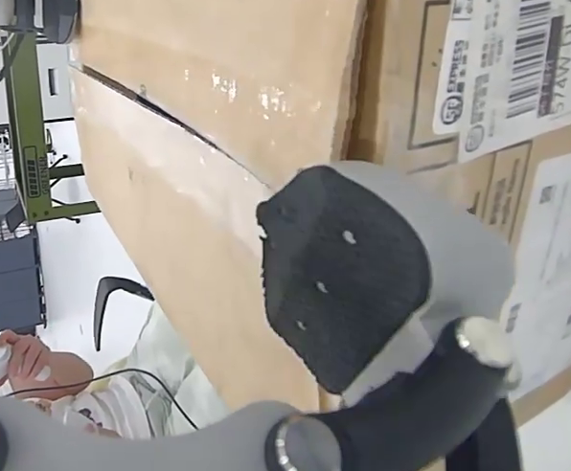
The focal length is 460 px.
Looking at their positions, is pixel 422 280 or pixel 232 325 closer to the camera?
pixel 422 280

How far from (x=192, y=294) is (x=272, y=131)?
0.12m

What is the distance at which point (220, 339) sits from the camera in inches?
8.58

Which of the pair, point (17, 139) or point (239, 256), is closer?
point (239, 256)

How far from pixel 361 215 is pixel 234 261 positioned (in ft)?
0.33

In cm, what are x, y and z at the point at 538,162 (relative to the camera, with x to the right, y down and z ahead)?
(6.8, -2.0, 14.0)

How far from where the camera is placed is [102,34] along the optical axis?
24.5 centimetres

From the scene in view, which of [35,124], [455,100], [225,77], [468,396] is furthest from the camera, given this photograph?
[35,124]

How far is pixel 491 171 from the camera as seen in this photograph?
129mm

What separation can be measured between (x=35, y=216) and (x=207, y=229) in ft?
2.66

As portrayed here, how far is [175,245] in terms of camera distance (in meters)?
0.23

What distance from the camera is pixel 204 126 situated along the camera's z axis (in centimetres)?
16.7

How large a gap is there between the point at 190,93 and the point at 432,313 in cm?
12.0

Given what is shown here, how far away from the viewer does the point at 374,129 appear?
0.339 feet

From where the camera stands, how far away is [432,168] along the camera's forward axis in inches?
4.54

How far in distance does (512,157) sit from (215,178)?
0.309ft

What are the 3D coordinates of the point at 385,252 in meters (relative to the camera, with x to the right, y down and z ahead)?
(0.017, 0.003, 0.088)

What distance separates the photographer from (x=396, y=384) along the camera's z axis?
0.08 meters

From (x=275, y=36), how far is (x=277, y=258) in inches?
2.25

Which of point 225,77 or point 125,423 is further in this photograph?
point 125,423

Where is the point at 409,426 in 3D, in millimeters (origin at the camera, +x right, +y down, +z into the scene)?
(16, 25, 72)

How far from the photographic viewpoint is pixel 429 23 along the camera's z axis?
9.6 cm

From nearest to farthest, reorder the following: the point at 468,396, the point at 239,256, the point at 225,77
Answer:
the point at 468,396 < the point at 225,77 < the point at 239,256
